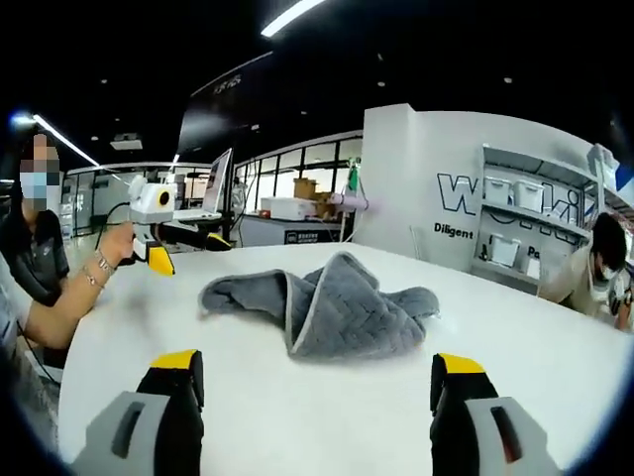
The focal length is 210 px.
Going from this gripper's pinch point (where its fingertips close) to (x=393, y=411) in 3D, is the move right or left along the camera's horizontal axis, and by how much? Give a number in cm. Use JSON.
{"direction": "right", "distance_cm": 6.4}

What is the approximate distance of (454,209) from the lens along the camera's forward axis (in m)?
1.889

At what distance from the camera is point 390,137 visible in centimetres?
222.1

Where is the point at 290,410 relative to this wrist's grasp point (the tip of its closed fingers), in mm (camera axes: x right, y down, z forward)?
(-35, 88, 20)

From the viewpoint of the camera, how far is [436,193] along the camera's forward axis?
2.003 meters

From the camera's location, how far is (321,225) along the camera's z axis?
2.476m

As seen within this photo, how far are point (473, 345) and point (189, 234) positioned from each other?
0.505 metres

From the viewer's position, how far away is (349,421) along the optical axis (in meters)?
0.138

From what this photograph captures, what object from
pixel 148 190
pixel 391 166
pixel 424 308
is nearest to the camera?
pixel 148 190

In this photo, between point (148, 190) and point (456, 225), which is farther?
point (456, 225)

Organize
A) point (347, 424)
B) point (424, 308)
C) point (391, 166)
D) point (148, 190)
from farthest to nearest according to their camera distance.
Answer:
point (391, 166) > point (424, 308) > point (148, 190) > point (347, 424)

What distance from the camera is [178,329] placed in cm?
22.9

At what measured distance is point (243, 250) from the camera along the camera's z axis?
0.718 meters

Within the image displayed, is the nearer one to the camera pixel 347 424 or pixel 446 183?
pixel 347 424

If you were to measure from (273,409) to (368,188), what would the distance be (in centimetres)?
263.5

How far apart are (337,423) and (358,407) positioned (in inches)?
1.17

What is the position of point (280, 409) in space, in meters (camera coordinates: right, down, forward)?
(-0.033, 0.143, 0.148)

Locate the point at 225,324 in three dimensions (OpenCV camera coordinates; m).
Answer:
(-0.133, 0.106, 0.269)

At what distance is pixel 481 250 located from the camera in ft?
4.958

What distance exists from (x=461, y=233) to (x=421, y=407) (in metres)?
2.279

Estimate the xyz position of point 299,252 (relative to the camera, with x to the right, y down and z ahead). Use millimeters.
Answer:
(-63, 1, 773)

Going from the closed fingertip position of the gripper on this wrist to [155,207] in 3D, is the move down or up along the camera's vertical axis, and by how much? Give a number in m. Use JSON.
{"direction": "up", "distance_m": 0.125}

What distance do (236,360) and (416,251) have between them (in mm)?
2371

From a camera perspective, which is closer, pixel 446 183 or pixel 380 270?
pixel 380 270

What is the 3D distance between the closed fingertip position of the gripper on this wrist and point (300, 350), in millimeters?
129

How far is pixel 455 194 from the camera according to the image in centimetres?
185.8

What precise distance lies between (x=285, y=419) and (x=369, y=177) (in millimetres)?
2673
